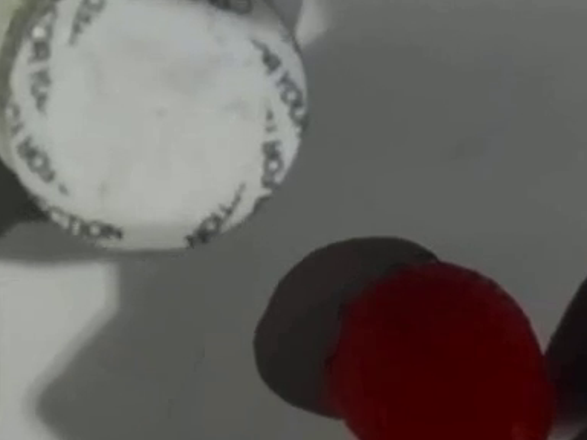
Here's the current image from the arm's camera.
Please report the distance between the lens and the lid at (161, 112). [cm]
Roughly 14.4 centimetres
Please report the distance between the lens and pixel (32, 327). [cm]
Roughly 24.2 centimetres
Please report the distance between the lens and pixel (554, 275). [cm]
Roughly 27.6 centimetres
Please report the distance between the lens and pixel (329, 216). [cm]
Roughly 25.2 centimetres
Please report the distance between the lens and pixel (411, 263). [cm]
Roughly 26.3 centimetres
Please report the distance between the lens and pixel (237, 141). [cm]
Roughly 14.9 centimetres
